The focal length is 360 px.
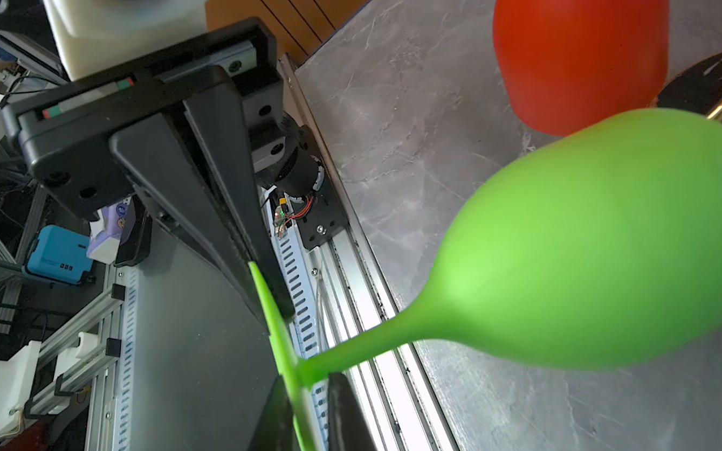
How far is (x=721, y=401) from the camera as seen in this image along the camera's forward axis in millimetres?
285

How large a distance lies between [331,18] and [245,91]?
24.32 inches

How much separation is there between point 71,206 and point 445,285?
0.141m

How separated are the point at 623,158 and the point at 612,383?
0.817 ft

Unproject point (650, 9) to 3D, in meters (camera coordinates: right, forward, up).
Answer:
(0.134, 0.183, 0.096)

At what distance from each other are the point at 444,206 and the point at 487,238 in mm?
299

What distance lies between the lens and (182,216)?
113 millimetres

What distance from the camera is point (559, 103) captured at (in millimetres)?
214

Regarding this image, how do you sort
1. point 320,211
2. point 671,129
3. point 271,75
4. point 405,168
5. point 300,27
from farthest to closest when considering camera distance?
1. point 300,27
2. point 320,211
3. point 405,168
4. point 271,75
5. point 671,129

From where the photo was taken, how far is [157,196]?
0.364 feet

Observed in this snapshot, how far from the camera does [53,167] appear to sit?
10.5 cm

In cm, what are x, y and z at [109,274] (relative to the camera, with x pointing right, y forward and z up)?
(-57.1, 76.2, -10.4)

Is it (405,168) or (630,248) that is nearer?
(630,248)

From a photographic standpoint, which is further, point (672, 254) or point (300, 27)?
point (300, 27)

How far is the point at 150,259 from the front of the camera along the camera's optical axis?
2.252ft

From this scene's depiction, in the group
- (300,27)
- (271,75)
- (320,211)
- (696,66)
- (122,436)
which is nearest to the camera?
(271,75)

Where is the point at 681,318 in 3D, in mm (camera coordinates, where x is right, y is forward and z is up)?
(92, 125, -24)

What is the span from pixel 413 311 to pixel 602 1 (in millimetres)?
157

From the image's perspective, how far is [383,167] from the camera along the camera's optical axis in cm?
47.8

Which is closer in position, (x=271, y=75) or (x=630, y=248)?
(x=630, y=248)

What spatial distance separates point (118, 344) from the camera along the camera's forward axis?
63.9cm

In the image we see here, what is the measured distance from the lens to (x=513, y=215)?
0.125m

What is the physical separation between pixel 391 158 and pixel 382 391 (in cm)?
25.4
